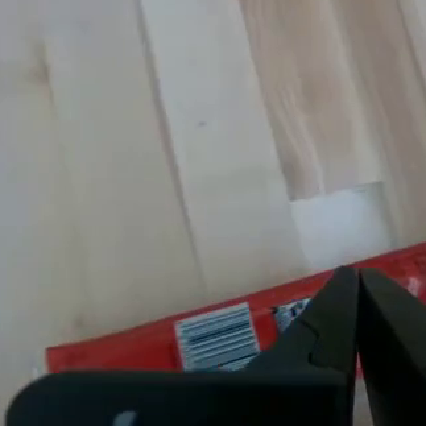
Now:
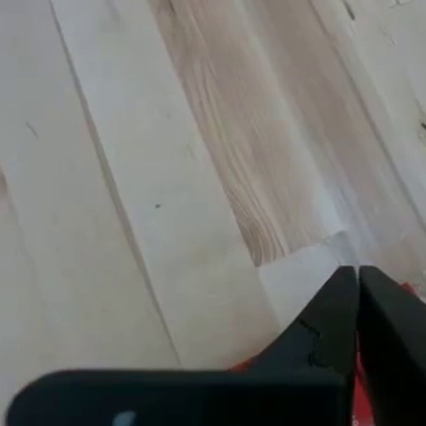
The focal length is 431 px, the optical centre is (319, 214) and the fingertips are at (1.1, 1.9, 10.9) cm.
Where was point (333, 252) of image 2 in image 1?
[368, 200]
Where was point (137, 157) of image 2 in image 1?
[187, 71]
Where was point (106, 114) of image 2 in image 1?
[161, 23]
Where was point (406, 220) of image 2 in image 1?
out of view
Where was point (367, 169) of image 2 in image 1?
[411, 125]
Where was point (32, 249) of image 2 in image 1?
[70, 146]
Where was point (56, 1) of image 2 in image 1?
out of view
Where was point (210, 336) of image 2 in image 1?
[238, 264]
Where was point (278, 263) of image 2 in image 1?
[313, 201]
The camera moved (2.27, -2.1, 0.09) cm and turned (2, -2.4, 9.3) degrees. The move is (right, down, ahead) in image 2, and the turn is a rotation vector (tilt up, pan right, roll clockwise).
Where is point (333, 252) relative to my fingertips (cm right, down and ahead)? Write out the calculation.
In image 1: (368, 200)
Lens distortion: small
Without the rotation = (368, 200) rotated by (-2, 2.4, -9.3) degrees = (385, 206)
Parallax in x = 385 - 333 = 52 px
Pixels from centre = 385 - 319 = 66 px
Depth = (focal length * move right - pixels from centre * move ahead) / parallax = (431 * 2.27 - 66 * 0.09) / 52 = (978.37 - 5.94) / 52 = 972.43 / 52 = 18.7 cm
Right of the camera = (x - centre x) * depth / focal length = (333 - 319) * 18.7 / 431 = 0.6 cm
Down from the camera = (y - centre y) * depth / focal length = (252 - 214) * 18.7 / 431 = 1.6 cm
From the fingertips = (right, down, depth) - fingertips = (0.6, 1.6, 18.7) - (1.1, 1.9, 10.9) = (-0.5, -0.3, 7.8) cm
Between the fingers? no
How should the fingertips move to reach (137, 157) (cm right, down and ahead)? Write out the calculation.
In image 1: (187, 71)
Lens distortion: small
Without the rotation = (187, 71) rotated by (-2, 2.4, -9.3) degrees = (188, 110)
Parallax in x = 188 - 137 = 51 px
Pixels from centre = 188 - 319 = -131 px
Depth = (focal length * move right - pixels from centre * move ahead) / parallax = (431 * 2.27 - (-131) * 0.09) / 51 = (978.37 - (-11.79)) / 51 = 990.16 / 51 = 19.4 cm
Right of the camera = (x - centre x) * depth / focal length = (137 - 319) * 19.4 / 431 = -8.2 cm
Down from the camera = (y - centre y) * depth / focal length = (157 - 214) * 19.4 / 431 = -2.6 cm
From the fingertips = (right, down, depth) - fingertips = (-8.2, -2.6, 19.4) - (1.1, 1.9, 10.9) = (-9.3, -4.5, 8.5) cm
Between the fingers? no
